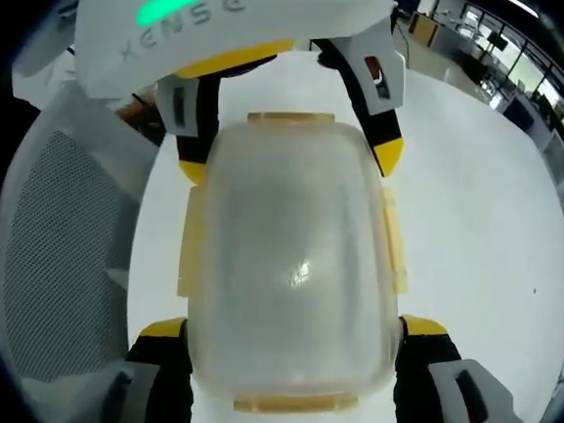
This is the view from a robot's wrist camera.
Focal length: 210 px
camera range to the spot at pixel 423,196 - 19.0 cm
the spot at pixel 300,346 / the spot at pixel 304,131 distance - 13.4 cm
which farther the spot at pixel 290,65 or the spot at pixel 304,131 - The spot at pixel 290,65
